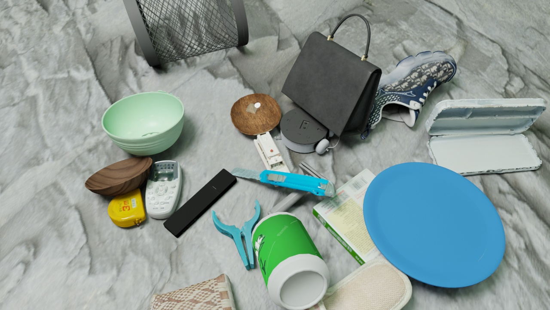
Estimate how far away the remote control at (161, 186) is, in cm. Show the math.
Edges: (168, 160), (158, 219)
Real size across the line of sight ≈ 10.8 cm
Apparent size = √((168 − 158)² + (219 − 160)²) = 60 px
Focal length ≈ 390 px
Distance = focal length × real size / apparent size = 390 × 10.8 / 60 = 70.2 cm
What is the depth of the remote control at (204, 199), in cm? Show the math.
Edges: (169, 231), (231, 173)
Real size across the line of sight ≈ 15.1 cm
Apparent size = √((231 − 169)² + (231 − 173)²) = 85 px
Distance = focal length × real size / apparent size = 390 × 15.1 / 85 = 69.3 cm
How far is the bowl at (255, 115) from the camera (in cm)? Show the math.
Edges: (230, 114), (281, 114)
Real size across the line of sight ≈ 10.5 cm
Apparent size = 281 − 230 = 51 px
Distance = focal length × real size / apparent size = 390 × 10.5 / 51 = 80.3 cm
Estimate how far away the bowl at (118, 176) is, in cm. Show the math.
Edges: (84, 185), (152, 163)
Real size across the line of sight ≈ 12.8 cm
Apparent size = √((152 − 84)² + (185 − 163)²) = 71 px
Distance = focal length × real size / apparent size = 390 × 12.8 / 71 = 70.3 cm
